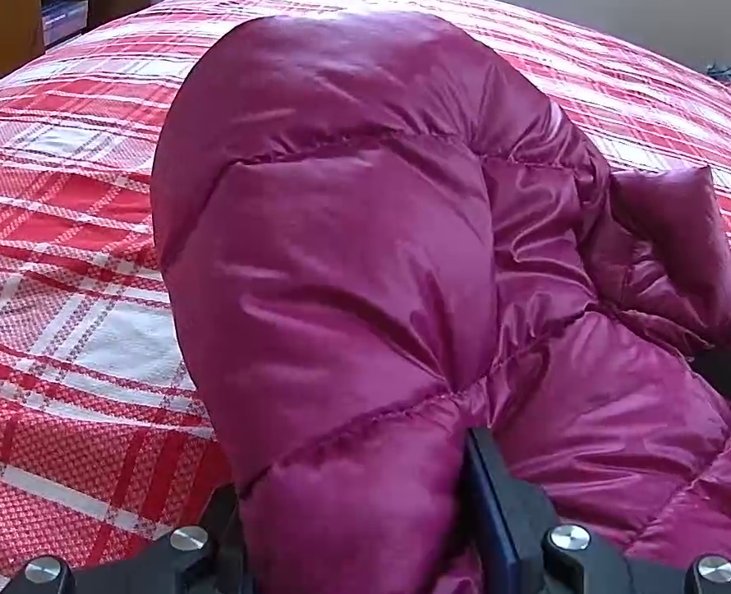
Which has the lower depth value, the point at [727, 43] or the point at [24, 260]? The point at [24, 260]
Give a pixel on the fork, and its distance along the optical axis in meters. Can't see any fork
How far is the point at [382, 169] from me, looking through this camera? 0.121 meters
